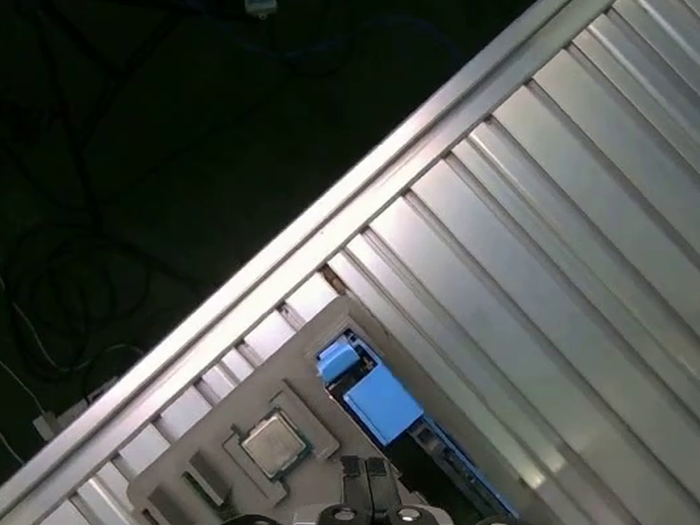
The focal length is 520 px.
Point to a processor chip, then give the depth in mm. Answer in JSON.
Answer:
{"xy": [273, 442], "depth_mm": 337}

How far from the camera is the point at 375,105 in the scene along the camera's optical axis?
3.994 feet

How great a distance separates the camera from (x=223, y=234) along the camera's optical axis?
46.85 inches

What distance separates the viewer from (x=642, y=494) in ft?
1.184

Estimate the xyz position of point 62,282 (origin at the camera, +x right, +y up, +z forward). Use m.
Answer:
(-0.672, -0.046, 1.181)

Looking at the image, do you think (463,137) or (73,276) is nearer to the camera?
(463,137)

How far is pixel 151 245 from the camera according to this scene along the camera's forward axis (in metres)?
1.185

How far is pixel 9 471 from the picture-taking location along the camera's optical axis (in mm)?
1164

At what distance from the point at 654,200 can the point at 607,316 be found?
89 mm

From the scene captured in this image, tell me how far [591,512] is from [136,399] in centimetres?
32.8

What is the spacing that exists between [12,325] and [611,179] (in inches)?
50.46

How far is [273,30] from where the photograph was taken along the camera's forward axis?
1.217 metres

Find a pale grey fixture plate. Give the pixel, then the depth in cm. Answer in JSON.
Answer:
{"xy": [303, 337], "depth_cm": 35.8}

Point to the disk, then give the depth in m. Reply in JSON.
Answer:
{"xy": [370, 401], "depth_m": 0.205}

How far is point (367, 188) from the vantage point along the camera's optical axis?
37.2cm

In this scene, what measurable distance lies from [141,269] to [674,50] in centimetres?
108.6

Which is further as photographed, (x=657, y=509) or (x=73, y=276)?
(x=73, y=276)

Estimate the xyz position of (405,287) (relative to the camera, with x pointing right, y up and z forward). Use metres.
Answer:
(0.039, -0.018, 0.367)

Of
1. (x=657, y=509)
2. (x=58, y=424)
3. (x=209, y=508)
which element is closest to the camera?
(x=209, y=508)

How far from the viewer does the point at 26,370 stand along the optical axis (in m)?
1.175

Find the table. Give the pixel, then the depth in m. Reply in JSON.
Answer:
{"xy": [565, 217], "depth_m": 0.373}
